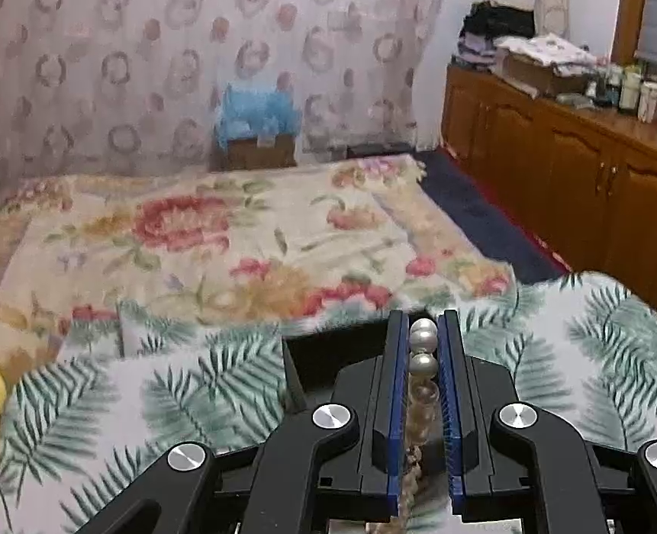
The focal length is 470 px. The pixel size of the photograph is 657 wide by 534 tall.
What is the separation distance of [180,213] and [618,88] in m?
1.729

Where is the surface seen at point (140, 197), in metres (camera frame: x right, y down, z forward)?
(-0.559, -0.184, 1.297)

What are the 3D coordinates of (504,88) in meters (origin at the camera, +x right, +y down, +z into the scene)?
(0.749, -0.776, 1.833)

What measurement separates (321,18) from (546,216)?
132.8cm

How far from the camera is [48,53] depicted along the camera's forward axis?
1635 mm

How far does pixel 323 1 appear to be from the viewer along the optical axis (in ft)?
6.159

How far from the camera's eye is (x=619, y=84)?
5.101 ft

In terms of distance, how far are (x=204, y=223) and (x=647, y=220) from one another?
4.396 ft

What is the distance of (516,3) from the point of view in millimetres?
2048

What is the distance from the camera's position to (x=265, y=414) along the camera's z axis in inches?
14.66

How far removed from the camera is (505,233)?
3.905 ft

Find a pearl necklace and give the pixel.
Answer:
(422, 363)

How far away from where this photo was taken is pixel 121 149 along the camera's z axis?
77.49 inches

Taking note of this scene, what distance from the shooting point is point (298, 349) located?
0.373 m

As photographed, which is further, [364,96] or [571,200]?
[364,96]

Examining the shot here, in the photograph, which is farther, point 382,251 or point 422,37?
point 422,37

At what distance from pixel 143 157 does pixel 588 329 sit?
202.5 cm

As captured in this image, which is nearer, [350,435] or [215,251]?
[350,435]

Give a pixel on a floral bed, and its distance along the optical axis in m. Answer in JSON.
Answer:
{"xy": [211, 239], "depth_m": 1.153}
